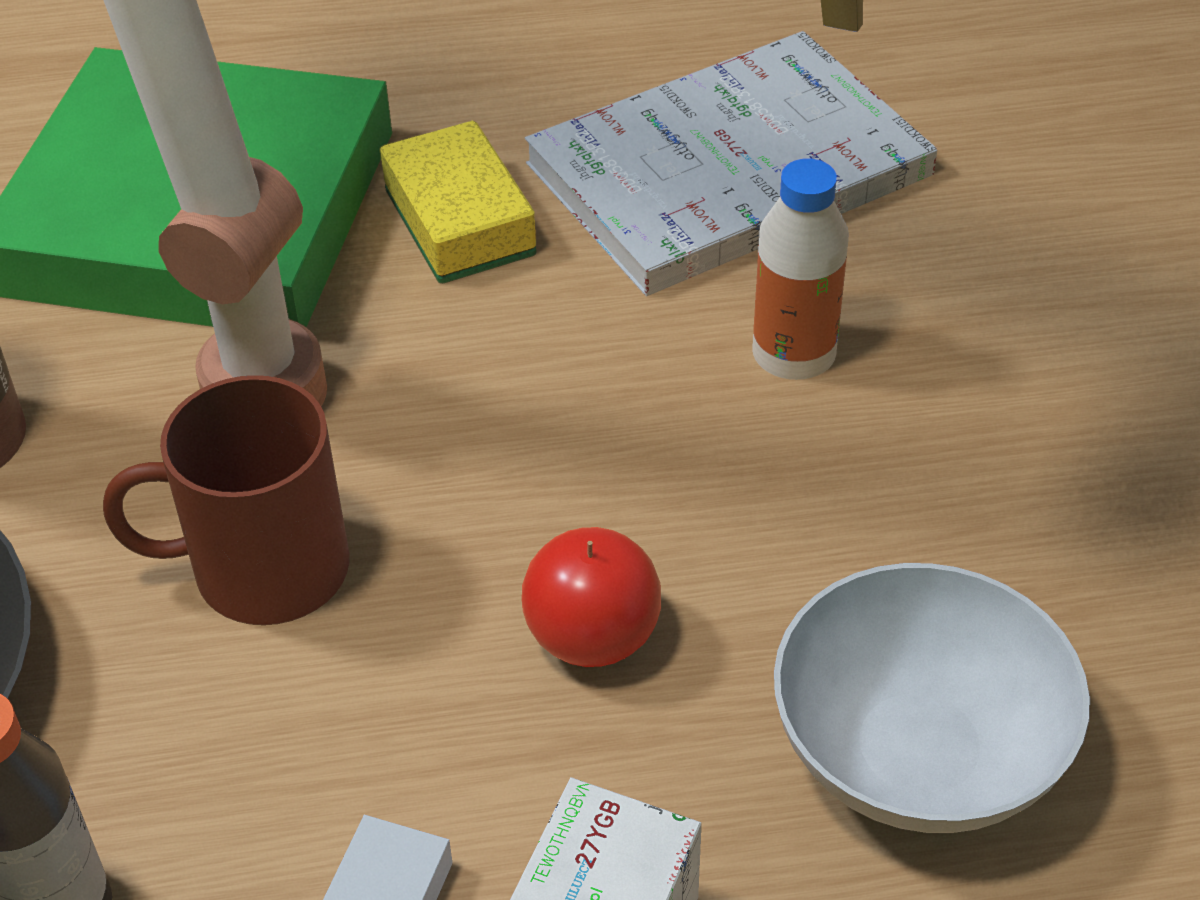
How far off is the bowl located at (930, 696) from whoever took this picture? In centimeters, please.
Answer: Approximately 96.9 centimeters
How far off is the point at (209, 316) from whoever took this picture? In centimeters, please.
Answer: Approximately 115.5 centimeters
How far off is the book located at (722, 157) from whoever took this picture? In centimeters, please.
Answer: Approximately 122.9 centimeters
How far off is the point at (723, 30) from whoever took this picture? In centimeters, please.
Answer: Approximately 135.7 centimeters
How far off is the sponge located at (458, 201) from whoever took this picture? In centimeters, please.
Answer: Approximately 118.1 centimeters
